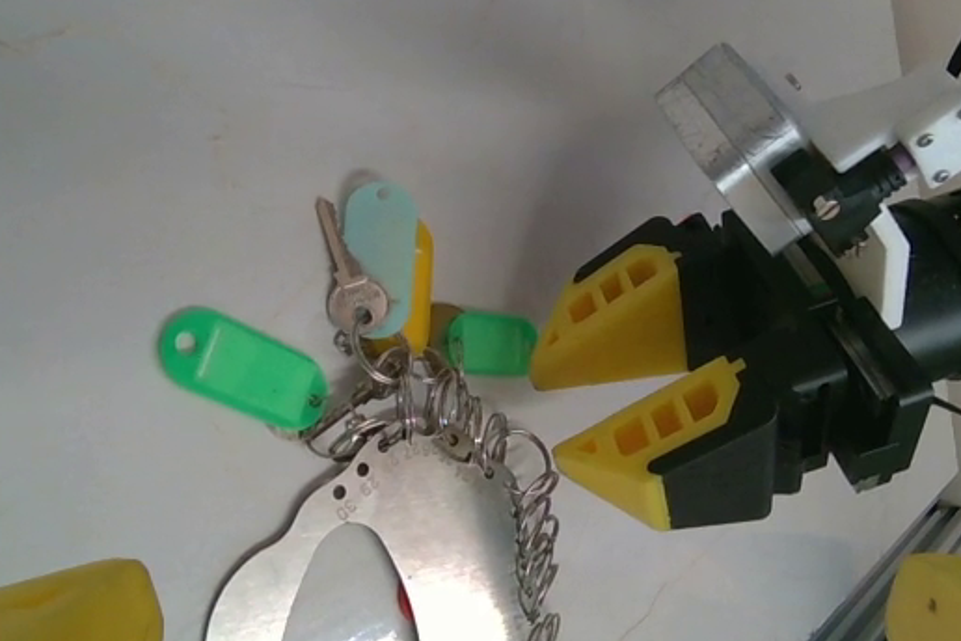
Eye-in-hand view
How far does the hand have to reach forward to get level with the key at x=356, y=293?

~5.2 inches

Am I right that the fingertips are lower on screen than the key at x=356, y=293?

yes

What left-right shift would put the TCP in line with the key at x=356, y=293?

left: 1.9 inches

